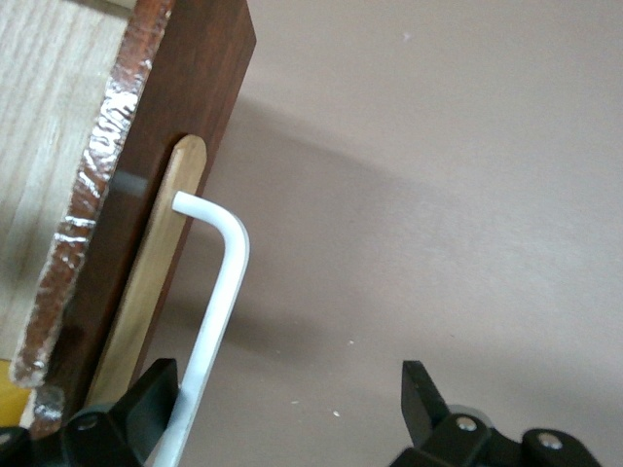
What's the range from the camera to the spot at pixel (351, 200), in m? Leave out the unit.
0.285

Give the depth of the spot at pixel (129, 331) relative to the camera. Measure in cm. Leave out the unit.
14.0

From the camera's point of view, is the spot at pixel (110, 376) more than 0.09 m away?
yes

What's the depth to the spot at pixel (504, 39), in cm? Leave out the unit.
28.5

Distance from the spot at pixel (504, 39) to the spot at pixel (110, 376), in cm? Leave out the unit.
33.3

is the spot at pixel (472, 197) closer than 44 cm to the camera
yes

